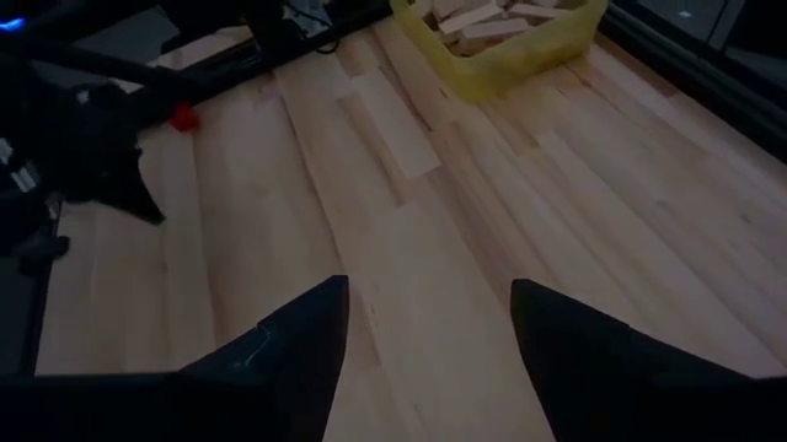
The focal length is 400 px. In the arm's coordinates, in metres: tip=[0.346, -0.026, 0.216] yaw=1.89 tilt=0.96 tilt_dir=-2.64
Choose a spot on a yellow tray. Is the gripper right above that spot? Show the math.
Yellow tray: pixel (517, 49)
Spot straight below the gripper: (490, 411)
Gap right in the picture ≈ 0.072 m
Gap up in the picture ≈ 0.340 m
Picture right, in the arm's axes = (cos(yaw), sin(yaw)) = (cos(1.89), sin(1.89)) = (-0.314, 0.949)
Picture up, in the arm's axes = (-sin(yaw), cos(yaw)) = (-0.949, -0.314)
Move = gap right × picture right + gap up × picture up = 0.072 × (-0.314, 0.949) + 0.340 × (-0.949, -0.314) = (-0.345, -0.038) m
Target = tip + move = (0.346, -0.026) + (-0.345, -0.038) = (0.001, -0.064) m
Distance to move = √((-0.345)² + (-0.038)²) = 0.347 m
Lined up (within 0.02 m)? 0.347 ≥ 0.02, so no
